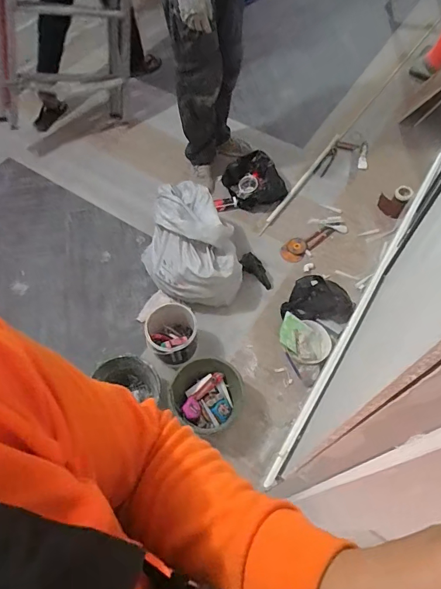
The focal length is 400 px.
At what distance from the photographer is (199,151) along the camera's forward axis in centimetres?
178.9

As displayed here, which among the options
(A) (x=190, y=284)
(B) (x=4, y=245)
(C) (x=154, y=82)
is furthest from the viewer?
(C) (x=154, y=82)

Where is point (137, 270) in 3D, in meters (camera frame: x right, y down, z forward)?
(-0.341, -0.098, 1.635)

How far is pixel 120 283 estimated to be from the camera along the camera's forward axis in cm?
162.4

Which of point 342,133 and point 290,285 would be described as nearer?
point 290,285

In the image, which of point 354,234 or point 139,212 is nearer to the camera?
point 354,234

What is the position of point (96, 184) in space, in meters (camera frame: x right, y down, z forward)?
(-0.581, -0.513, 1.853)

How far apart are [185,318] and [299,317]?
0.435 metres

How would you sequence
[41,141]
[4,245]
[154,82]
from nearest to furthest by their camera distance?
[4,245] → [41,141] → [154,82]

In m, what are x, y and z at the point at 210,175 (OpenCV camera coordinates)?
(-0.047, -0.542, 1.816)

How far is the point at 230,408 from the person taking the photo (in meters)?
1.362

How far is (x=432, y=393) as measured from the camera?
0.298 meters

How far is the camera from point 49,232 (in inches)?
65.13

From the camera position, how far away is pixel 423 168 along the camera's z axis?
181.4 centimetres

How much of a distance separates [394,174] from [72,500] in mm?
1969

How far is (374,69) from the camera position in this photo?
2082 mm

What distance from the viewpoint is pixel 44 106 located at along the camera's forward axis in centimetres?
179.3

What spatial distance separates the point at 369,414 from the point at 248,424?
1093mm

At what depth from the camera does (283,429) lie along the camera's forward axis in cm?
139.5

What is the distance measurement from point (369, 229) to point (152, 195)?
1.001 metres

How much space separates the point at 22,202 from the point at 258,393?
4.212 feet

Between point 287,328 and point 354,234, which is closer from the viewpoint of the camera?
point 287,328

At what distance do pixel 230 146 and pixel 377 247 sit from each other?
0.841 metres
